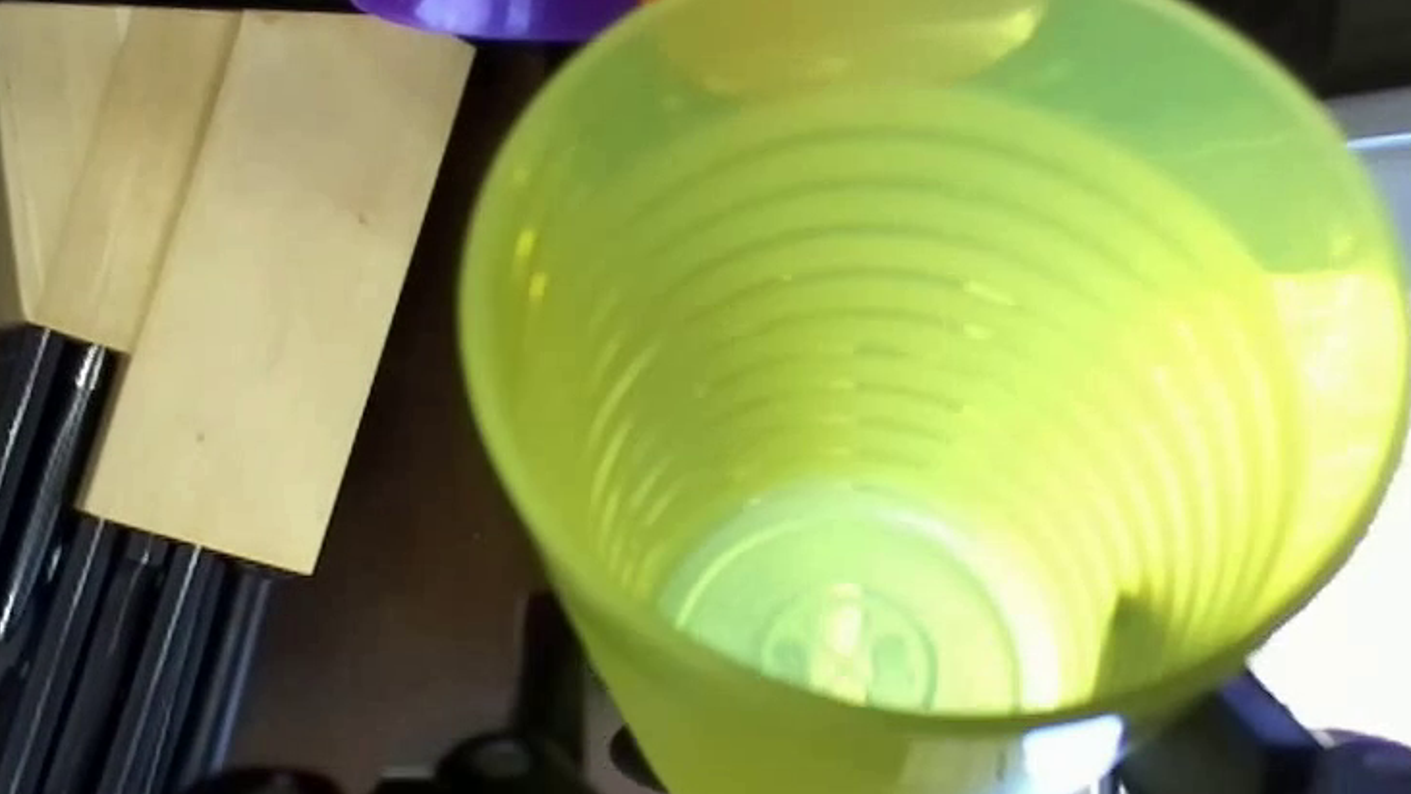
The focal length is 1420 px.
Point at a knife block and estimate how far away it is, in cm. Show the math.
Location: (201, 145)
Edges: (89, 514), (228, 12)
Apparent size = sqrt((228 - 89)^2 + (514 - 12)^2) = 521 px
Real size: about 19.5 cm
Distance = focal length * real size / apparent size = 1420 * 19.5 / 521 = 53.1 cm
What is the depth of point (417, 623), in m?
0.731
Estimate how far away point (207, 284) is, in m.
0.535
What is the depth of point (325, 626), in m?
0.706
